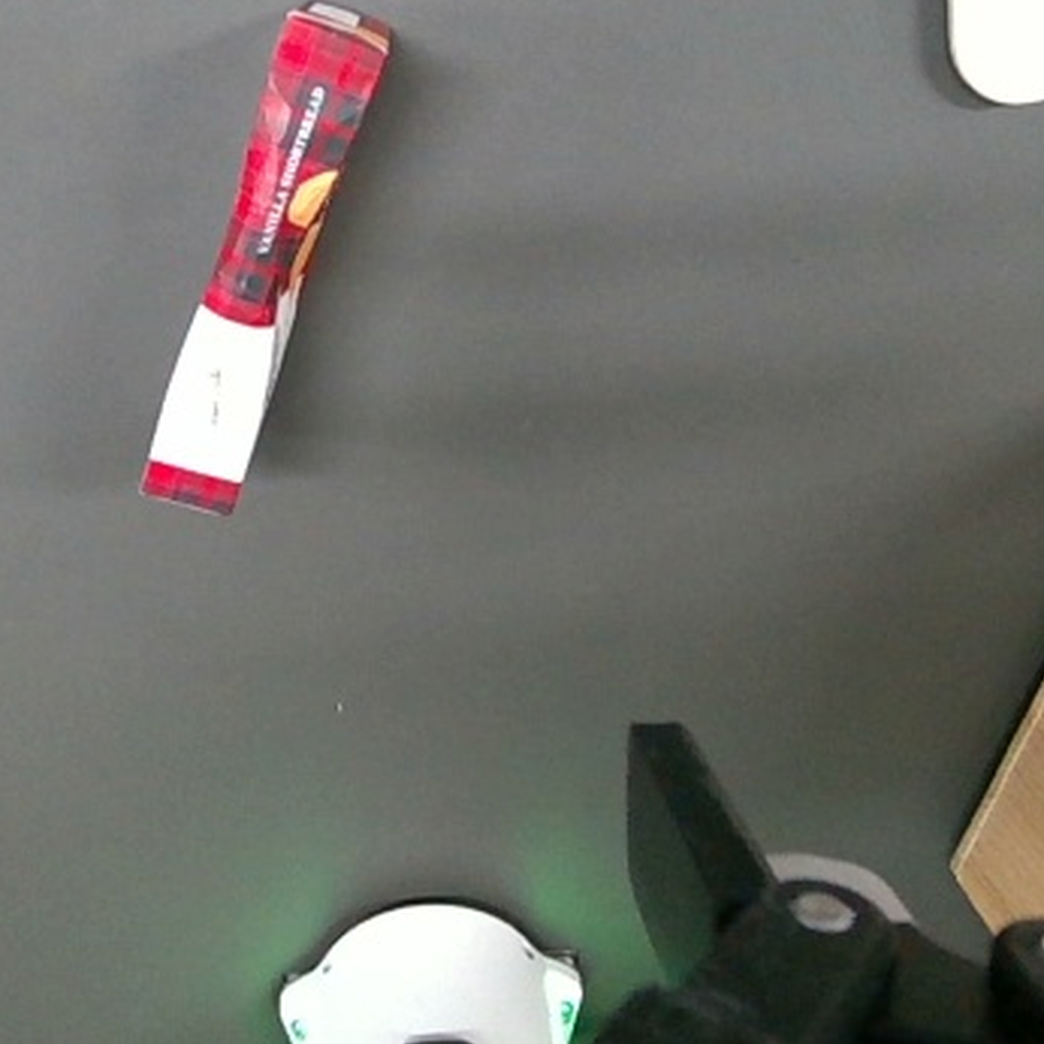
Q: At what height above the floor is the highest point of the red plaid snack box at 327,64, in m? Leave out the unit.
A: 0.103
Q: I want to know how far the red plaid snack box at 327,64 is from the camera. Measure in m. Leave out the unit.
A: 0.442
